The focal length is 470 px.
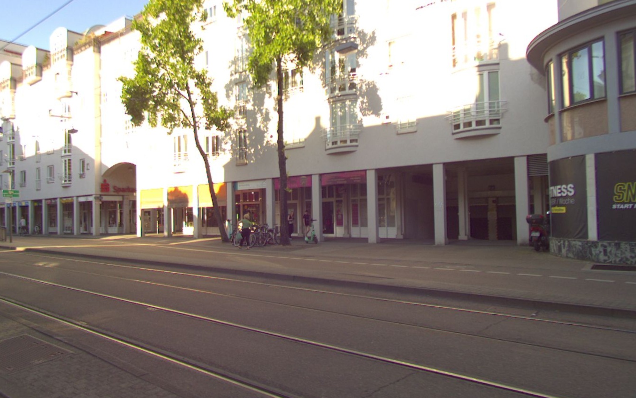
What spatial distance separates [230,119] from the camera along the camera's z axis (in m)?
25.4

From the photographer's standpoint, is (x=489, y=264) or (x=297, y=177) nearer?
(x=489, y=264)

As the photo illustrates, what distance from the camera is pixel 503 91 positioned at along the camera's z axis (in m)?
19.6

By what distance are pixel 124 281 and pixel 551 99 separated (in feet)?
45.3

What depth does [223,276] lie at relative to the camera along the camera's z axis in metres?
12.2

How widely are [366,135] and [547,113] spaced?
7.71 meters

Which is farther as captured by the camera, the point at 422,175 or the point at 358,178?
the point at 422,175

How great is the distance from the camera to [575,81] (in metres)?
14.6

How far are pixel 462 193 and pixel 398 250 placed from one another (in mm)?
4886

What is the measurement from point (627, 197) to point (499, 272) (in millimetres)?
3741

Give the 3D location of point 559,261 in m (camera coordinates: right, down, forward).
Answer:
(7.14, 1.79, 14.78)

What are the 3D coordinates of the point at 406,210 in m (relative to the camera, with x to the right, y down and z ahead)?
(4.66, 0.60, 25.57)

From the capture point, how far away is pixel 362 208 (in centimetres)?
2660

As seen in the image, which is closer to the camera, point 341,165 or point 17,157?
point 341,165

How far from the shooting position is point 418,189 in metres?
26.7

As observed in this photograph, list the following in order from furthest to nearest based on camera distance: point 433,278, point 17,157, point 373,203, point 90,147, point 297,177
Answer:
point 17,157 > point 90,147 > point 297,177 > point 373,203 > point 433,278

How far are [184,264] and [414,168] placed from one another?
459 inches

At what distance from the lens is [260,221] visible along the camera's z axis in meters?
30.9

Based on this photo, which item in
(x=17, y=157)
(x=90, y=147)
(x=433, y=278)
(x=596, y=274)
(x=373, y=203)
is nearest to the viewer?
(x=433, y=278)

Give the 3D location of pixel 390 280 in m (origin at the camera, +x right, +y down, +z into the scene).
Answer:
(1.55, 1.73, 10.44)

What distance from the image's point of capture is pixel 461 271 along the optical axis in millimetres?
13246

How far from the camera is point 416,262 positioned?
53.8ft

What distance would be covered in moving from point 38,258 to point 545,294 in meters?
20.4
